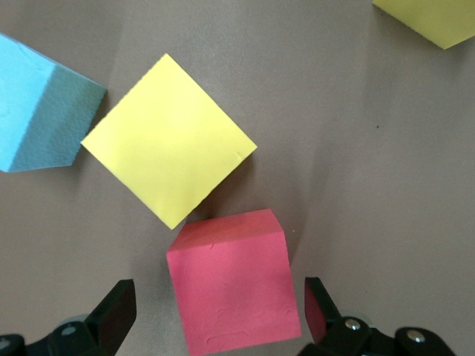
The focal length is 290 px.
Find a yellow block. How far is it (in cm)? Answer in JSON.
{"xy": [167, 141], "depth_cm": 14.0}
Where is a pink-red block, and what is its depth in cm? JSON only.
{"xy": [230, 268], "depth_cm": 14.8}
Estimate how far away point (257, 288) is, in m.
0.149
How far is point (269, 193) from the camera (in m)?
0.204
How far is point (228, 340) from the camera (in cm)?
15.1
